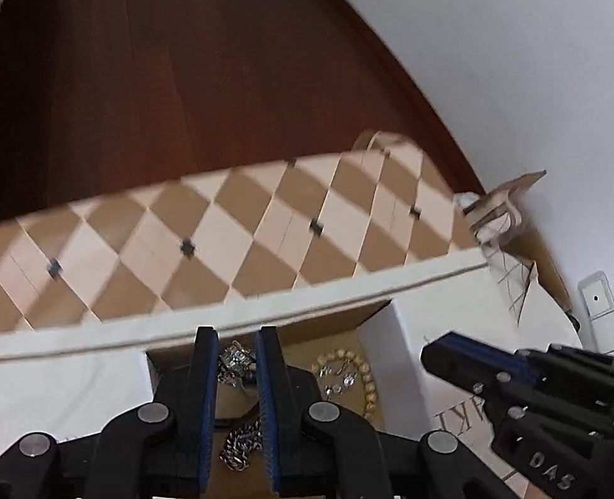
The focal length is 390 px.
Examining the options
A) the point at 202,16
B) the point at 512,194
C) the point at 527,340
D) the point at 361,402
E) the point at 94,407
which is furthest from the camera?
the point at 202,16

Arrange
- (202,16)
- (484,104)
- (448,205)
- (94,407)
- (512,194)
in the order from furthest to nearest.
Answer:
(202,16) → (484,104) → (512,194) → (448,205) → (94,407)

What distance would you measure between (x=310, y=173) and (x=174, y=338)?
21.5 centimetres

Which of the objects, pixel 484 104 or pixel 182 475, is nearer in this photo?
pixel 182 475

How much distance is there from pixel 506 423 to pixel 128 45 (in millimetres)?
1346

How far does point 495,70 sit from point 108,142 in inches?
40.71

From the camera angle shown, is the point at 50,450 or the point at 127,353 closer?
the point at 50,450

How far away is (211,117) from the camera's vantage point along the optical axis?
98.4 centimetres

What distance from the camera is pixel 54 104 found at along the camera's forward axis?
34.27 inches

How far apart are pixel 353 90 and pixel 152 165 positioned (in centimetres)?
70.5

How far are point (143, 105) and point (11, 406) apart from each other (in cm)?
92.4

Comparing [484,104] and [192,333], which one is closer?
[192,333]

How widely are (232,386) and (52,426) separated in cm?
14.9

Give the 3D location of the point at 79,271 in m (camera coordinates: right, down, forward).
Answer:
(-0.190, 0.020, 0.286)

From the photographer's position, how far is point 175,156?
2.949ft

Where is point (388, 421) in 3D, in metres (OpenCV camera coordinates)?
(0.072, 0.141, 0.295)

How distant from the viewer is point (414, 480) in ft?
0.221

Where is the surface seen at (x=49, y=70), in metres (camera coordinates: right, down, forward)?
(-0.787, -0.572, 0.922)

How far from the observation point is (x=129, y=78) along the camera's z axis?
0.978 m

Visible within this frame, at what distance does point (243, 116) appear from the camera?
1.016 meters

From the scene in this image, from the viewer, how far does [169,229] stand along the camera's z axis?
0.326 metres

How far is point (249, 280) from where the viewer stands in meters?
0.327

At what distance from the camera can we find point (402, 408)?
0.277 meters
